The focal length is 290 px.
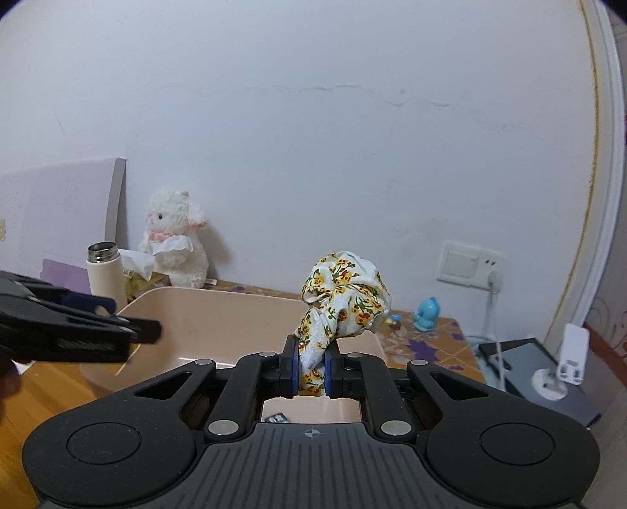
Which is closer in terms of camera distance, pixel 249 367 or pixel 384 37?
pixel 249 367

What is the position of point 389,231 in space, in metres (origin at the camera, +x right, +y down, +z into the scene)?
(0.162, -0.094, 0.588)

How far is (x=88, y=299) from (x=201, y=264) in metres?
0.429

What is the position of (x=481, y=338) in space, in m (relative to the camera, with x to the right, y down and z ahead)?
(0.424, 0.153, 0.631)

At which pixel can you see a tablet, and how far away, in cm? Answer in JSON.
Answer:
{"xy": [537, 372], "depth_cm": 47.7}

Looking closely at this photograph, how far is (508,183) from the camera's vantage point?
50.2 centimetres

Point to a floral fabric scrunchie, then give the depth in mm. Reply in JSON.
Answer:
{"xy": [347, 304], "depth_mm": 128}

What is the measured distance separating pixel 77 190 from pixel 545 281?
49.53 inches

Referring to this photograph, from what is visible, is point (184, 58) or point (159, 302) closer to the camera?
point (159, 302)

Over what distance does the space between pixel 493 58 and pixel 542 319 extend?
2.136 ft

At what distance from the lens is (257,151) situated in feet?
1.857

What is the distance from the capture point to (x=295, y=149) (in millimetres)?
555

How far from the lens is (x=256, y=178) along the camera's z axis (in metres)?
0.589

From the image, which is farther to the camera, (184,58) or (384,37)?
(184,58)

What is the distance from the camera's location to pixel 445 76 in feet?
1.460

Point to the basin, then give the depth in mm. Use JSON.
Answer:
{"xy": [220, 313], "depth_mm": 388}

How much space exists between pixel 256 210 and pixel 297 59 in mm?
343

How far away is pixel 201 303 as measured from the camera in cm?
38.2

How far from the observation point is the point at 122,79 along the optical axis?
20.58 inches

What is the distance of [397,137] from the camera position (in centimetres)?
51.4
